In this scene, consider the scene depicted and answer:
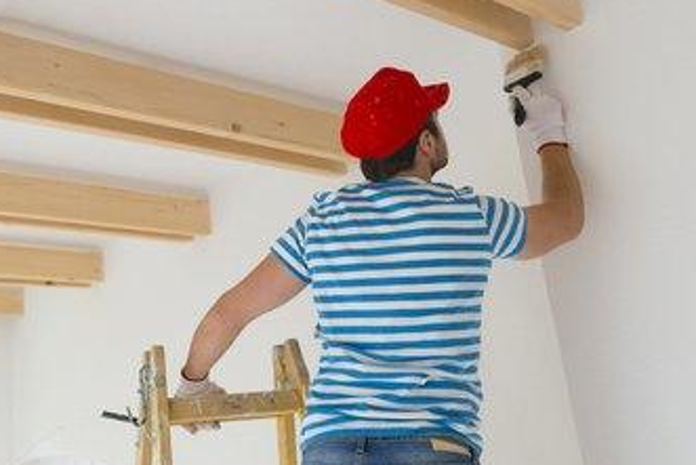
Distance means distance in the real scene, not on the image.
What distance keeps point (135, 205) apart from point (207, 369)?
1.59m

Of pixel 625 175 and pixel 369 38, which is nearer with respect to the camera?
pixel 625 175

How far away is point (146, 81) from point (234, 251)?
1.04m

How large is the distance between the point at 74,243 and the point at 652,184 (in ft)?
9.15

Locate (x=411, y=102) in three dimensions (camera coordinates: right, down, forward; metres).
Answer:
(0.11, -0.23, 1.40)

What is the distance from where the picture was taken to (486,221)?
4.62 feet

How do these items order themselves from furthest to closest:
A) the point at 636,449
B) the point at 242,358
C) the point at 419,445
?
1. the point at 242,358
2. the point at 636,449
3. the point at 419,445

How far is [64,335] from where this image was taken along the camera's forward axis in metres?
4.07

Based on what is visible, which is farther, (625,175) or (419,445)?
(625,175)

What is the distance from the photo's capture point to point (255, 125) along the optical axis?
2.28m

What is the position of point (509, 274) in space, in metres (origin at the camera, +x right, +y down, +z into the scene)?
(0.38, 0.10, 1.98)

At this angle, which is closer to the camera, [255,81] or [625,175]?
[625,175]

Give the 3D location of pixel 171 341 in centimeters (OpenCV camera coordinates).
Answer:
(-73, 45, 327)

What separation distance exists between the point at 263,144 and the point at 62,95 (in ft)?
2.01

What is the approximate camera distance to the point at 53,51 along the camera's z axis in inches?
75.4

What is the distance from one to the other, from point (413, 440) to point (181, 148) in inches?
56.0

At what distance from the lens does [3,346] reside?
4.54m

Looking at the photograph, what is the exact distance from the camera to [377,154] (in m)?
1.43

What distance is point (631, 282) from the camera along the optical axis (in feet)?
5.69

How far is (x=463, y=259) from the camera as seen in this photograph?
1.33 m

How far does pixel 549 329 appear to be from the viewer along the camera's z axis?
1878 millimetres

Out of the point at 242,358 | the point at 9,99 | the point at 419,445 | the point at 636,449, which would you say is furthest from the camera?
the point at 242,358

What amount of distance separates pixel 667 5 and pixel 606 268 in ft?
1.81
